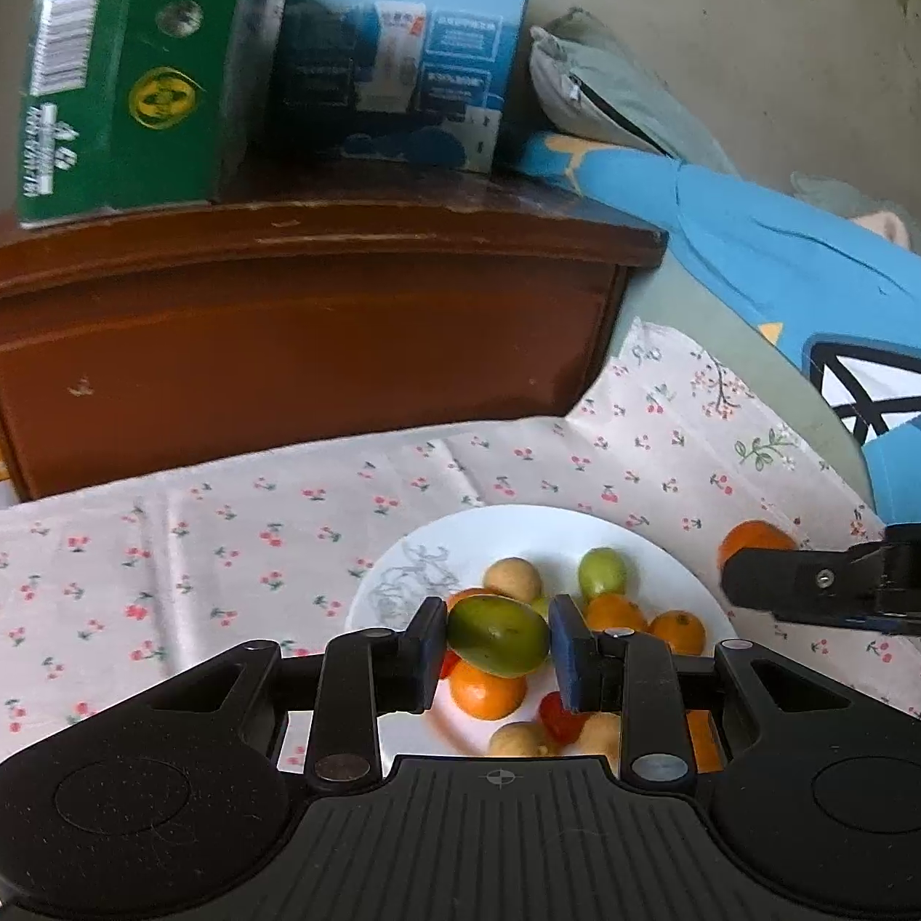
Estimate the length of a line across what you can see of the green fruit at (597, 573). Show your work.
Actual size ~ 2.6 cm
Endpoints: (578, 578), (625, 567)
Apparent size = sqrt((625 - 578)**2 + (578 - 567)**2) = 48 px
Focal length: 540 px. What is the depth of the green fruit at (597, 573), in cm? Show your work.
Distance from the camera = focal length * actual size / apparent size = 540 * 2.6 / 48 = 29.2 cm
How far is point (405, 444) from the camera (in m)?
0.370
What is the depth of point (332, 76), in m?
0.393
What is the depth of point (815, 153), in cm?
84.4
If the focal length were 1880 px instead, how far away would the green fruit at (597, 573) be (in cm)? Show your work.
Distance from the camera = focal length * actual size / apparent size = 1880 * 2.6 / 48 = 101.8 cm
